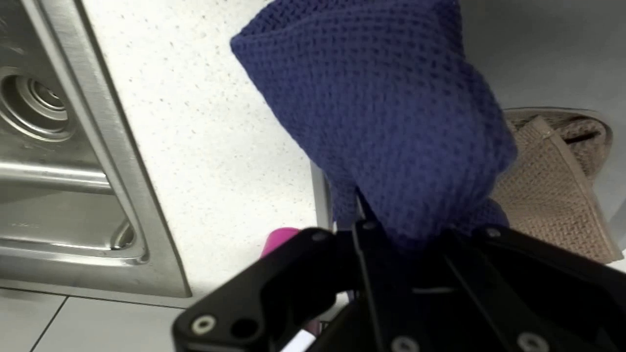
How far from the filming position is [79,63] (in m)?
0.285

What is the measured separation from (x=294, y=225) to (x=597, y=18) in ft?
1.015

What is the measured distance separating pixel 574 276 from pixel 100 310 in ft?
2.077

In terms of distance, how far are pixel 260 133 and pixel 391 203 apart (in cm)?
21.2

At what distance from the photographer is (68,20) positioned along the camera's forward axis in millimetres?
262

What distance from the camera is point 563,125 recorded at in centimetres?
27.3

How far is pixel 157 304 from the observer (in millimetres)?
549

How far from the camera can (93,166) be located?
54.2 centimetres

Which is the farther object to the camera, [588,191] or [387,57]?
[588,191]

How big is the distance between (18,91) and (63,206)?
173 millimetres

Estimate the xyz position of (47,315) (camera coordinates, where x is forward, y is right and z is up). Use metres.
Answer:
(0.550, -0.413, -0.221)

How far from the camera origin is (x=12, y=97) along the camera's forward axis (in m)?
0.504

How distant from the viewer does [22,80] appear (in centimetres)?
49.4

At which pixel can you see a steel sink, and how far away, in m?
(119, 146), 0.340 m

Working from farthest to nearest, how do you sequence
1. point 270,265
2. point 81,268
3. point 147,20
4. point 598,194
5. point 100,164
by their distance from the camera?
point 81,268, point 100,164, point 598,194, point 147,20, point 270,265

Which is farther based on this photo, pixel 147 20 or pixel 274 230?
pixel 274 230

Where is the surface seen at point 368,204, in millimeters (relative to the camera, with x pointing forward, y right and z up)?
(136, 20, -12)

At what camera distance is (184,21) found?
0.843 ft
